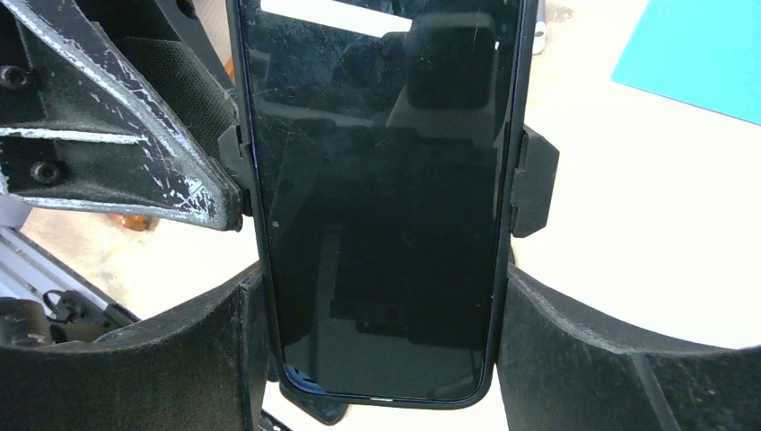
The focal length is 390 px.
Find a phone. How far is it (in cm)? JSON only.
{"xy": [384, 81], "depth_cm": 9.5}
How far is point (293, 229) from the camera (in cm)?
11.1
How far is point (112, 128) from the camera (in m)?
0.113
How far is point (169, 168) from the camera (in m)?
0.110
